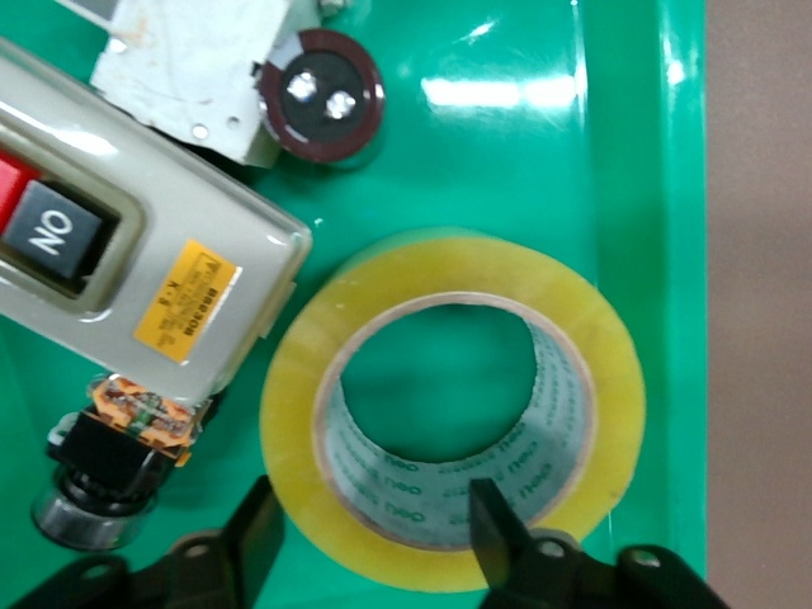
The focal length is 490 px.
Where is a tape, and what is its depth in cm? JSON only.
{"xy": [378, 510], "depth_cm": 15.8}
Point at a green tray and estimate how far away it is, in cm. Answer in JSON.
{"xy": [579, 164], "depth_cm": 17.3}
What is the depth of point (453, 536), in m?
0.162
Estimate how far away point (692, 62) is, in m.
0.142
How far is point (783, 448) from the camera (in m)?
0.206
